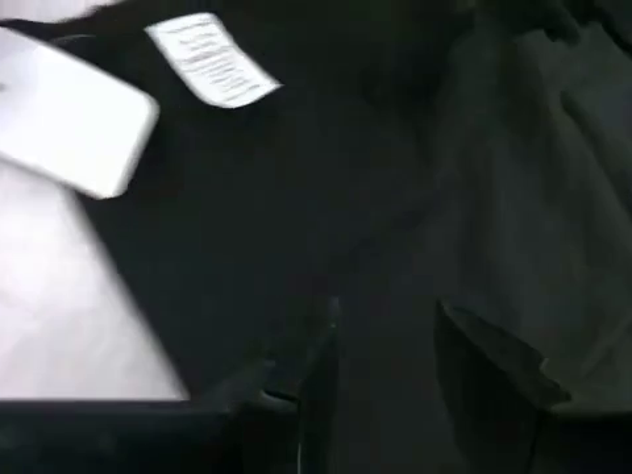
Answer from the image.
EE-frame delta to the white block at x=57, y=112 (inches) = left by 4.3; up by 1.8; forward by 2.0
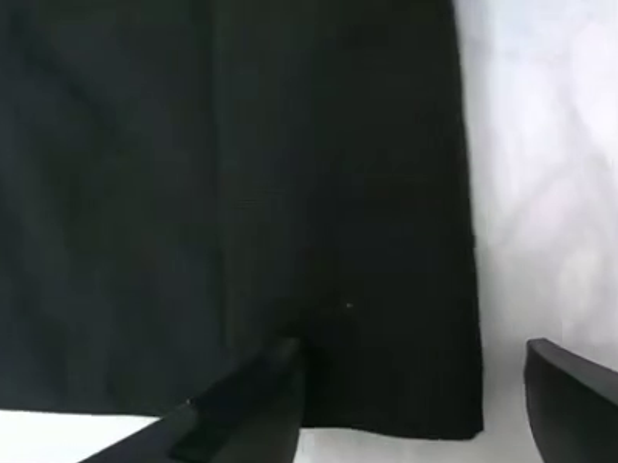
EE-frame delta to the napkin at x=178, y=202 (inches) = left by 2.4; up by 1.2; forward by 1.4
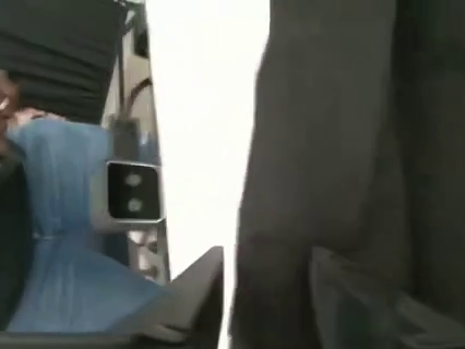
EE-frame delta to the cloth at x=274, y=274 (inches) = right by 0.1; down by 0.3; forward by 0.1
